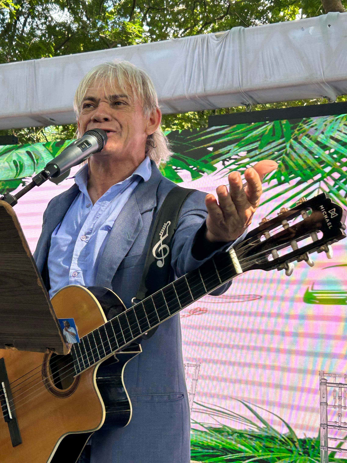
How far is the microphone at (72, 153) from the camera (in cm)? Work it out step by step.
Opposite edges: (45, 170), (106, 133)
Actual size across the line of sight ~ 18.9 cm
Size in pixels = sqrt((106 - 45)**2 + (170 - 133)**2) = 71 px
Focal length ~ 580 px
Depth = focal length * actual size / size in pixels = 580 * 18.9 / 71 = 154.4 cm
